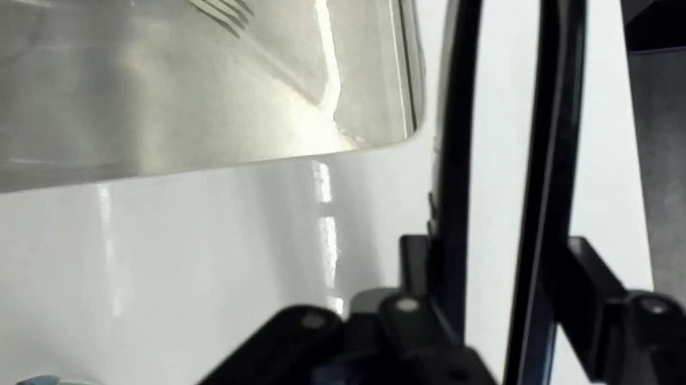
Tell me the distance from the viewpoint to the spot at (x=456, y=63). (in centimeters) Roughly 15.0 cm.
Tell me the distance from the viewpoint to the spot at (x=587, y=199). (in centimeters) Roughly 25.7 cm.
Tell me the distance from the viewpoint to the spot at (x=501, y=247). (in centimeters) Roughly 26.1 cm.
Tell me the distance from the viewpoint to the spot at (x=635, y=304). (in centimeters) Roughly 12.4 cm.
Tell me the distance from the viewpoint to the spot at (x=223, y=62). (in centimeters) Roughly 45.3 cm.
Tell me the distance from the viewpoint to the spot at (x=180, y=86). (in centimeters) Roughly 45.6 cm.
